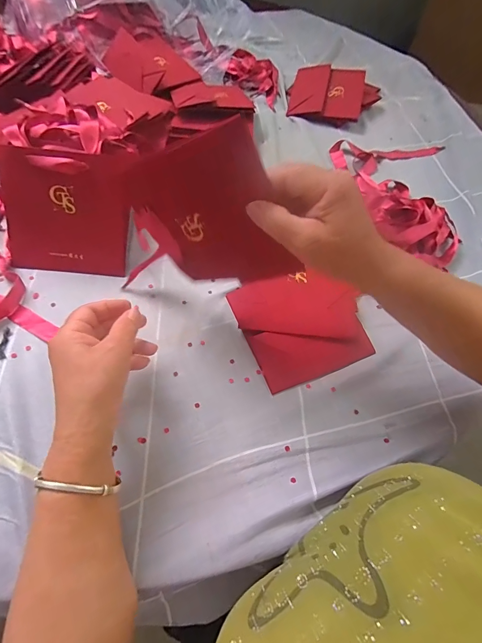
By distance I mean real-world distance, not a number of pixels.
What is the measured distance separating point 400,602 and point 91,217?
0.456m

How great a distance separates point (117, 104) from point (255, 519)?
24.57 inches

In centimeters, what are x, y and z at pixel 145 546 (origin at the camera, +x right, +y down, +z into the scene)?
(-8.1, 19.2, 27.9)

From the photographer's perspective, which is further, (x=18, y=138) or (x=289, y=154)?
(x=289, y=154)

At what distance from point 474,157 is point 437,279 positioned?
1.814 feet

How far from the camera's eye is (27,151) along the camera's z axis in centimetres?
37.0

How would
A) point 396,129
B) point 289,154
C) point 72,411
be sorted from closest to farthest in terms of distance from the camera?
point 72,411
point 289,154
point 396,129

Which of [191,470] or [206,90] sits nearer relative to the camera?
[191,470]

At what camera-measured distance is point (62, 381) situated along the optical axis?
9.88 inches

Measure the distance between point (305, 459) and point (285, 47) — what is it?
98.6 cm

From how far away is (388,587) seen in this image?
209 mm

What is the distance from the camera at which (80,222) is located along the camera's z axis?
405 mm

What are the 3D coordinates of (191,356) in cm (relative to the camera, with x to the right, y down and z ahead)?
(-5.7, 4.0, 37.5)

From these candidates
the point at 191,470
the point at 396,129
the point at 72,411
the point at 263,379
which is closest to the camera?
the point at 72,411

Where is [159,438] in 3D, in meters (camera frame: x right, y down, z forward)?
(-0.081, 0.116, 0.326)

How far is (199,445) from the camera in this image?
32.9 cm

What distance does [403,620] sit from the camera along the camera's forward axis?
0.627ft

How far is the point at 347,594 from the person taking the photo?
8.63 inches

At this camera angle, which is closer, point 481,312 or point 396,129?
point 481,312

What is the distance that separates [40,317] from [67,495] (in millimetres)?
231

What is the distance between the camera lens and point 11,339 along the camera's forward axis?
0.365 meters

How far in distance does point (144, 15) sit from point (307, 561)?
97.2 cm

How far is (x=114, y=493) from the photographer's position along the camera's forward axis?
9.88 inches
